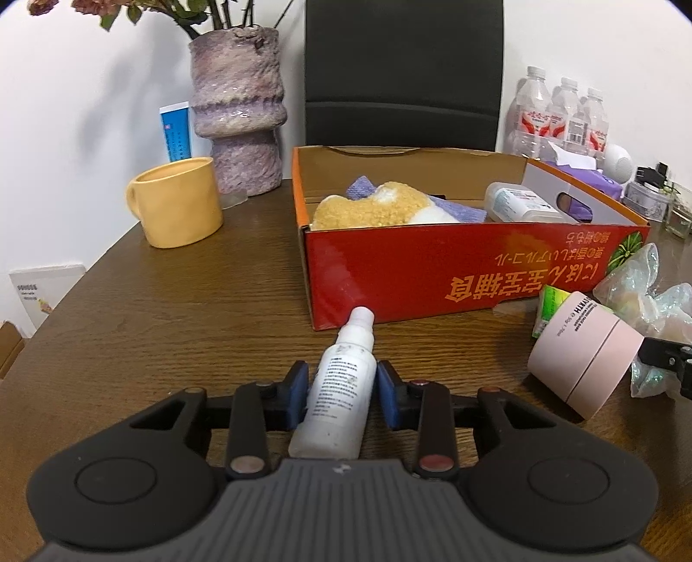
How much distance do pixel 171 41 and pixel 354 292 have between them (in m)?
0.548

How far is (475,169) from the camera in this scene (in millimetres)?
385

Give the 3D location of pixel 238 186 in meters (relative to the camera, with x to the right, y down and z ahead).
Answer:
(-0.146, -0.145, 0.417)

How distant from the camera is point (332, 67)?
0.324m

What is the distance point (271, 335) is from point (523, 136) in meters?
0.499

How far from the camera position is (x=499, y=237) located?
0.587 feet

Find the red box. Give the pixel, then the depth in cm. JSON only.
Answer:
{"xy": [454, 277], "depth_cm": 19.4}

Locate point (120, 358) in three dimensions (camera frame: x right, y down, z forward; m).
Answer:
(-0.153, 0.046, 0.180)

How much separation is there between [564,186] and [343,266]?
34.1 cm

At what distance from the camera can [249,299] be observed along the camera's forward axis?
0.234 metres

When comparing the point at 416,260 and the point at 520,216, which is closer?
the point at 416,260

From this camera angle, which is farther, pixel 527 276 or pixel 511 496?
pixel 527 276

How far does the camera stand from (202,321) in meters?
0.214

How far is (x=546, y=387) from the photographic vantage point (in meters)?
0.159

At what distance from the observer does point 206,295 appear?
239 millimetres

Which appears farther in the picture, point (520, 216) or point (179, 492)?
point (520, 216)

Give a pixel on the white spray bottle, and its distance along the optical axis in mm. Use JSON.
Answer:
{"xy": [340, 391], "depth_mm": 130}

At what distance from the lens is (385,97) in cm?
34.4

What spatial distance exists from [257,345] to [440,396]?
133 mm
